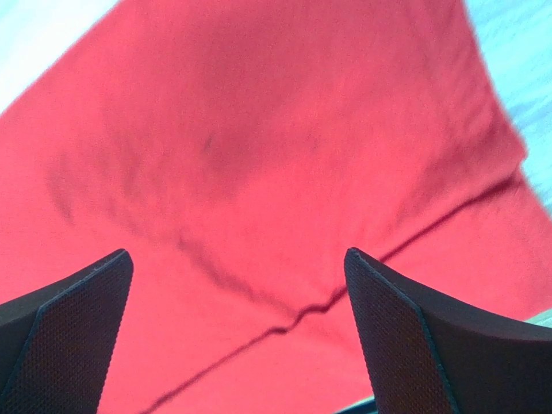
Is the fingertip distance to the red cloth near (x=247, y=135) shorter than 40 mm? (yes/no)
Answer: No.
